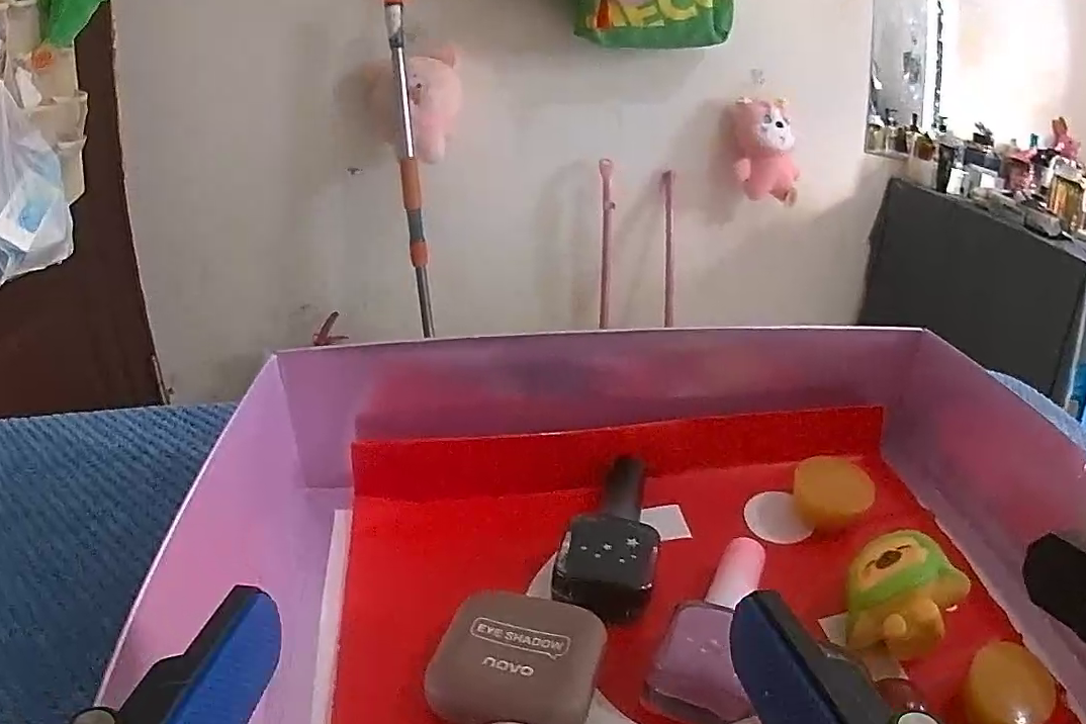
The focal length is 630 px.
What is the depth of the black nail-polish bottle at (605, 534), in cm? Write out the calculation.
Physical span ~ 3.3 cm
Endpoints: (571, 521), (658, 556)
Span in pixels = sqrt((658 - 571)**2 + (556 - 521)**2) = 94 px
Depth = focal length * physical span / span in pixels = 630 * 3.3 / 94 = 22.1 cm
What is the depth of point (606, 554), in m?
0.204
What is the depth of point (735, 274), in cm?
137.5
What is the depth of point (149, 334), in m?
1.295
